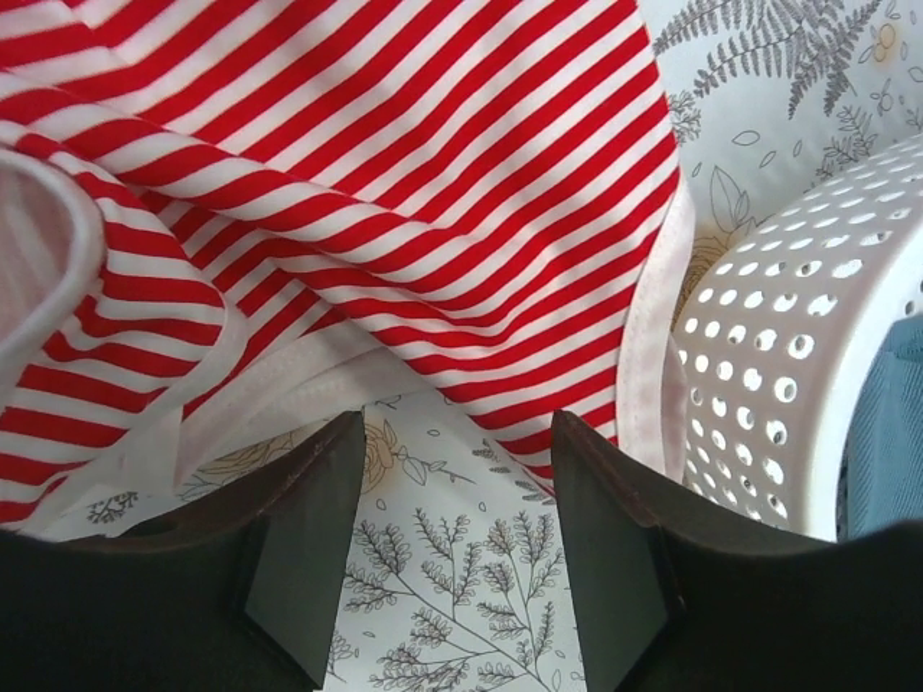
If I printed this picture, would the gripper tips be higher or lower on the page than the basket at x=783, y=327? lower
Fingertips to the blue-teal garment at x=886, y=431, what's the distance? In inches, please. 8.2in
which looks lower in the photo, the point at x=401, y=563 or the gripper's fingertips the point at x=401, y=563
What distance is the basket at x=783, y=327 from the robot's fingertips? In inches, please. 3.5in
